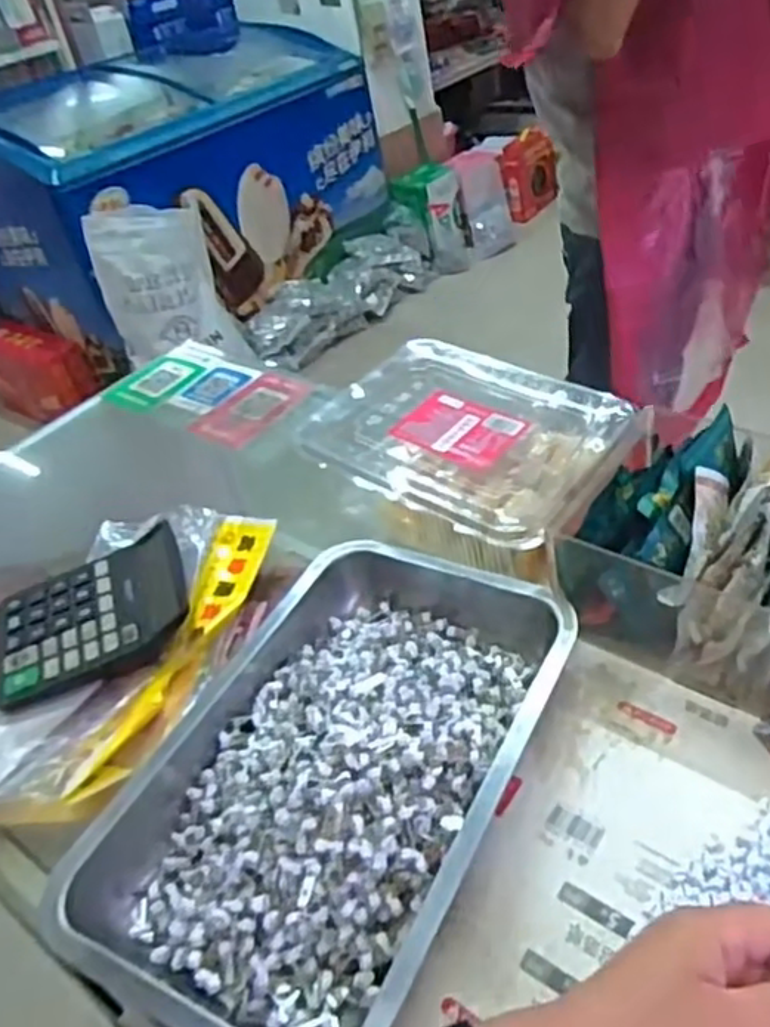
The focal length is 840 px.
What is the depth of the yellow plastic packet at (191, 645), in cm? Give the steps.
Endpoints: (255, 519), (91, 798)
Real size ~ 24.1 cm
Size in the image = sqrt((255 - 91)**2 + (798 - 519)**2) = 324 px
Distance = focal length * real size / size in the image = 840 * 24.1 / 324 = 62.5 cm
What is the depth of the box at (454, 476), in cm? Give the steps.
Endpoints: (320, 411), (594, 500)
Real size ~ 24.1 cm
Size in the image = sqrt((594 - 320)**2 + (500 - 411)**2) = 288 px
Distance = focal length * real size / size in the image = 840 * 24.1 / 288 = 70.3 cm
